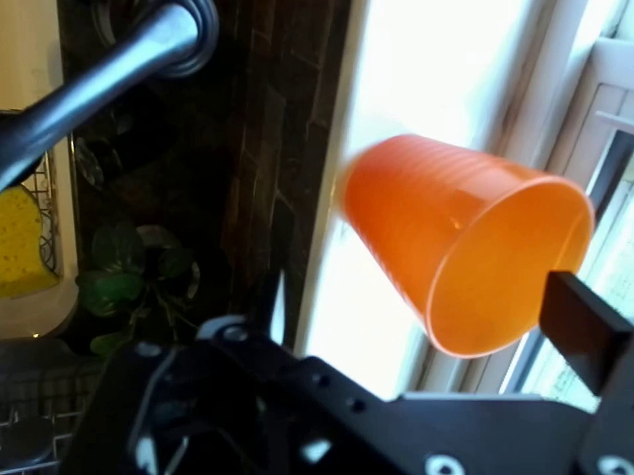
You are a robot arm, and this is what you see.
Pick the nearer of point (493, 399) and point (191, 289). Point (493, 399)
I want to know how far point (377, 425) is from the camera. 7.8 cm
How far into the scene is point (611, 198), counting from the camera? 24.1 cm
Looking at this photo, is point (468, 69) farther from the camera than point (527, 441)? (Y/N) Y
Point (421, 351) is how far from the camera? 31.8 cm
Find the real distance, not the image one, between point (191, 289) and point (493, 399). 40.7 cm
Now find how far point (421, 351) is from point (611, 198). 14.5 cm
